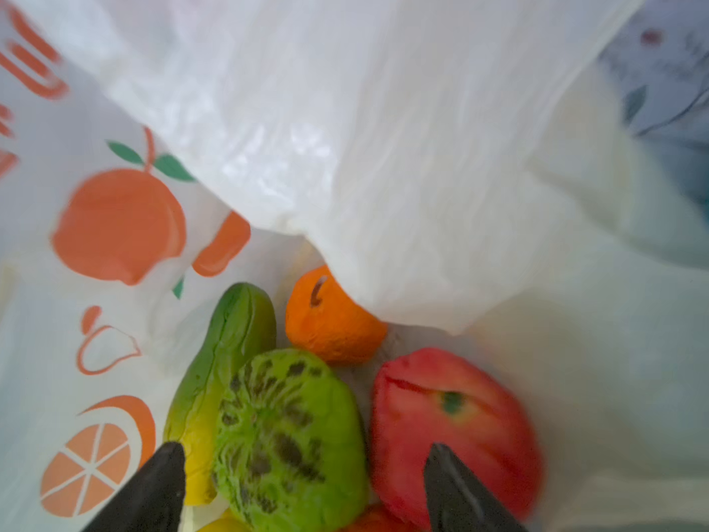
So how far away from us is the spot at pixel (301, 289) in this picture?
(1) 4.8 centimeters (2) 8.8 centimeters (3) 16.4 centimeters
(3) 16.4 centimeters
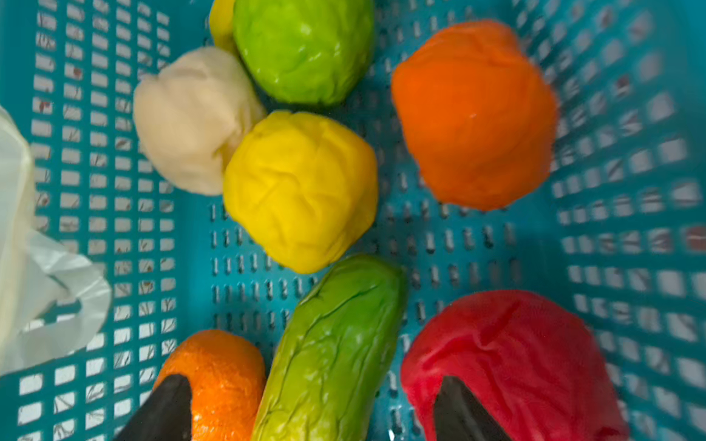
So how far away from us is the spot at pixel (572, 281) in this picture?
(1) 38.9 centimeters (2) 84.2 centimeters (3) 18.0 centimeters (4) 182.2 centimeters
(3) 18.0 centimeters
